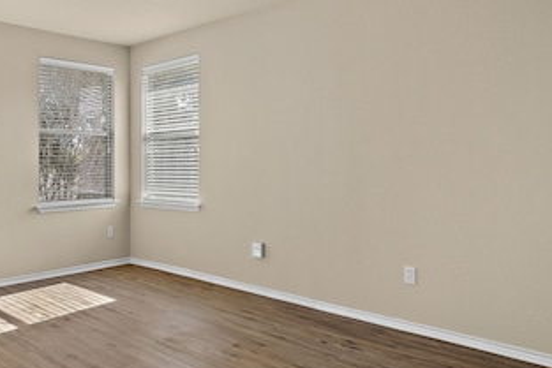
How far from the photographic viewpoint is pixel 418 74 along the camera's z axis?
11.7 ft

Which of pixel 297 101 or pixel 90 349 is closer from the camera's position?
pixel 90 349

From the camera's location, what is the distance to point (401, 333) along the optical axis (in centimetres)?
365

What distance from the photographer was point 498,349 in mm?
3353

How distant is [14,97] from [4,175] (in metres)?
0.75

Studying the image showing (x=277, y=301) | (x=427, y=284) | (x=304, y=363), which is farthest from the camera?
(x=277, y=301)

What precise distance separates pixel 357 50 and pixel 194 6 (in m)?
1.43

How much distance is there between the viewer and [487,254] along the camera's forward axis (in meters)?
3.37

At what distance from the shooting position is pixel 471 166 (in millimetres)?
3408

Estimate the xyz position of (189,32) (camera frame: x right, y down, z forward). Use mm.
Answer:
(-885, -1526, 4944)

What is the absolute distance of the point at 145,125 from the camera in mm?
5455

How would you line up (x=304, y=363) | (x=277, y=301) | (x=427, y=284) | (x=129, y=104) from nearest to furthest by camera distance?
(x=304, y=363) → (x=427, y=284) → (x=277, y=301) → (x=129, y=104)

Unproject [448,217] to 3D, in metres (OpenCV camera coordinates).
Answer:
(1.07, 0.21, 3.51)

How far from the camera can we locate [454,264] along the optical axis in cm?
350

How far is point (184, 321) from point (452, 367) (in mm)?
1742

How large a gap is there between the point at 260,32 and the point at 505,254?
8.32 ft

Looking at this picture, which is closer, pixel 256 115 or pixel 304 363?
pixel 304 363

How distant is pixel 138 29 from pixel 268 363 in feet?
11.2

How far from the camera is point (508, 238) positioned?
10.8 ft

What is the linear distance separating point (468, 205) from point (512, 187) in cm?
27

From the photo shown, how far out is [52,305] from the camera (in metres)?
3.92

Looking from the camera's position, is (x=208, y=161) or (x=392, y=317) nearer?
(x=392, y=317)

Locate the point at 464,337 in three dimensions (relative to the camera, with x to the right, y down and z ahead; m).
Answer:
(1.14, 0.96, 3.48)
